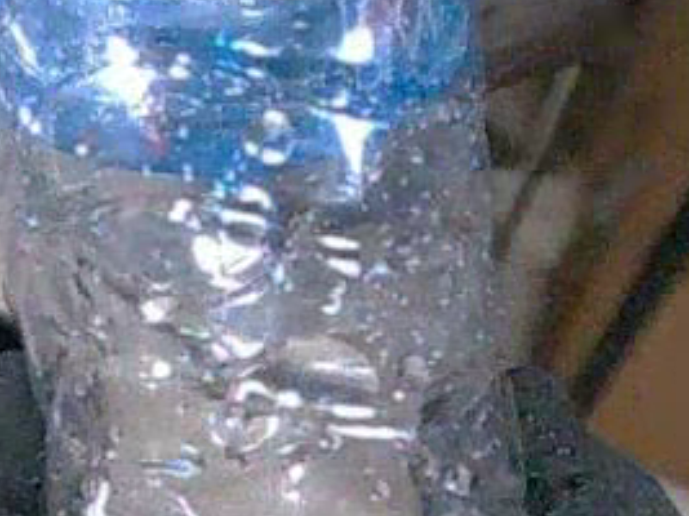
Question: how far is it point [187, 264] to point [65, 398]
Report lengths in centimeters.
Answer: I'd say 1.4 cm.

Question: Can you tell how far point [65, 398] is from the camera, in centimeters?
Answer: 7.7 cm from the camera.

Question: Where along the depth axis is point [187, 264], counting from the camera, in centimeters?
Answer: Close to 7.7 cm.

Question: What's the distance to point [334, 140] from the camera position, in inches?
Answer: About 3.2 in.

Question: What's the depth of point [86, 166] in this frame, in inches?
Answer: About 3.1 in from the camera.

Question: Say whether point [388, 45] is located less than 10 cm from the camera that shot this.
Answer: Yes

